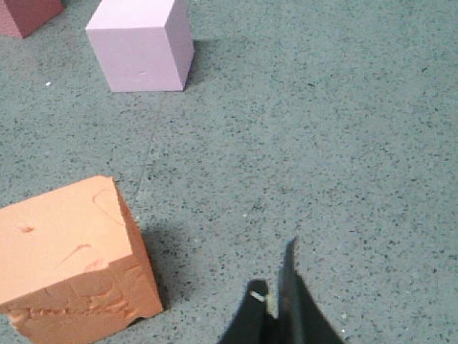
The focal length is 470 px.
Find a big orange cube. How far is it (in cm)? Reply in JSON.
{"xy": [72, 277], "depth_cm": 21.5}
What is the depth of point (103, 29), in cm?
36.1
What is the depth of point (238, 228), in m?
0.298
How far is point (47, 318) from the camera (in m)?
0.226
